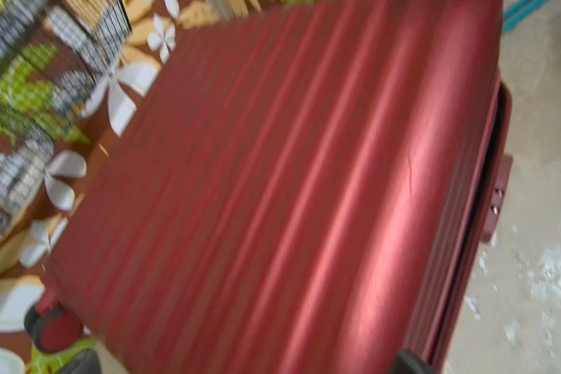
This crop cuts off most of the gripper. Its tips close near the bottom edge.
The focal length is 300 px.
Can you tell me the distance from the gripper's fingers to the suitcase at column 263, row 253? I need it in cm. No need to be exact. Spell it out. Twelve centimetres
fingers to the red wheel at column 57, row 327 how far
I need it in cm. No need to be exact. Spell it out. Thirty-five centimetres
